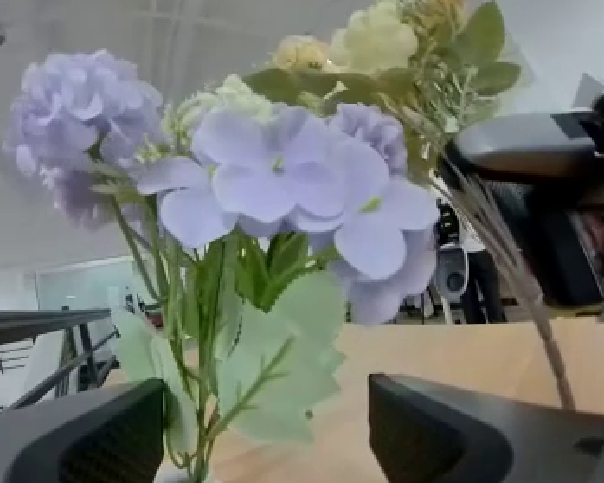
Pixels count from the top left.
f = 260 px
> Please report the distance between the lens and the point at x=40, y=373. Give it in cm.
~235.2 cm
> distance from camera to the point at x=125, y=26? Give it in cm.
~166.6 cm
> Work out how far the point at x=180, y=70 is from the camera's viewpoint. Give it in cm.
~242.9 cm
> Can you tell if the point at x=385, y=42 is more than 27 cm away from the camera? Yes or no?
no
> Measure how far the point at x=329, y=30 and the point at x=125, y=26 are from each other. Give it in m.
~2.078 m
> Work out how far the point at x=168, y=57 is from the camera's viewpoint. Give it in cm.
~220.1 cm
